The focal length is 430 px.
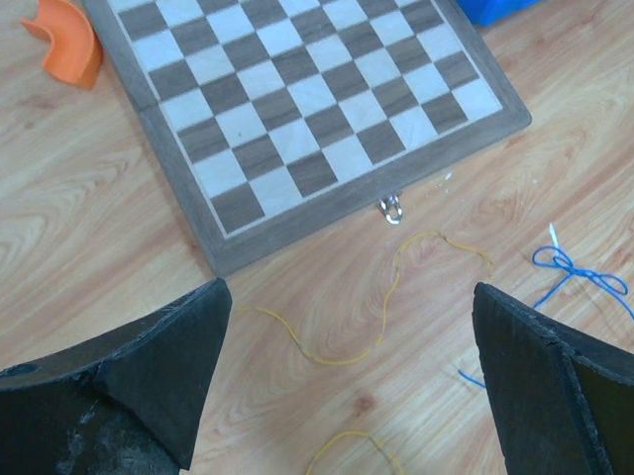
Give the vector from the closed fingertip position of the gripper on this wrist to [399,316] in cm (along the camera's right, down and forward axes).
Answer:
(5.4, 4.3, 18.2)

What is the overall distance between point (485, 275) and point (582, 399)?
0.919 ft

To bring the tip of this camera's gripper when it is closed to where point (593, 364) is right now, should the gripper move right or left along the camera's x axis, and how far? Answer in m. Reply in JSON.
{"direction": "right", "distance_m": 0.041}

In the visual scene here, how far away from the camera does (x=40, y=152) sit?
0.354m

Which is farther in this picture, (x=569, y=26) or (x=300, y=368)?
(x=569, y=26)

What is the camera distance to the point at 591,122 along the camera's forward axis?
377 millimetres

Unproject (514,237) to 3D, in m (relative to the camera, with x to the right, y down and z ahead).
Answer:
(0.167, 0.000, 0.349)

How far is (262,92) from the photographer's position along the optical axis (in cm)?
34.4

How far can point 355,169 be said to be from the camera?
0.333 m

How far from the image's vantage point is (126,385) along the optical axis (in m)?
0.084

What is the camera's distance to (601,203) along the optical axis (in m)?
0.358

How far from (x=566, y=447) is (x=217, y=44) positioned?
1.186 ft

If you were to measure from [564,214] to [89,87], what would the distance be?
0.414m

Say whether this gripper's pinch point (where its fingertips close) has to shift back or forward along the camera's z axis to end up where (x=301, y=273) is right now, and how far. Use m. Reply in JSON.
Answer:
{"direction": "forward", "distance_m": 0.188}

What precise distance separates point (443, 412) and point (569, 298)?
0.142 meters

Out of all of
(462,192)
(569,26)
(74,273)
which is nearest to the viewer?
(74,273)

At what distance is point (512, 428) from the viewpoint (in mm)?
107

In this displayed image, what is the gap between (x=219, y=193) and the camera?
1.063 ft

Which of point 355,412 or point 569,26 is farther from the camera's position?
point 569,26

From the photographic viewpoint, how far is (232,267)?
31.2 centimetres

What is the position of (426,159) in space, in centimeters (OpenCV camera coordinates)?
(8.8, -6.2, 33.7)

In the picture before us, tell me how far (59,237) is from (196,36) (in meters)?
0.191

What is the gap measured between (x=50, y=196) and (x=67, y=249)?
0.046 meters

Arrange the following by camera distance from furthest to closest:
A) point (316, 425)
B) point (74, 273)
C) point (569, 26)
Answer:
1. point (569, 26)
2. point (74, 273)
3. point (316, 425)

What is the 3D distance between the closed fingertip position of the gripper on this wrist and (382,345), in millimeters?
192

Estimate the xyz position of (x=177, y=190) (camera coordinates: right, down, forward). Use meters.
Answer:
(-0.101, -0.034, 0.323)

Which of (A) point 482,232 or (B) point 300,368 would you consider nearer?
(B) point 300,368
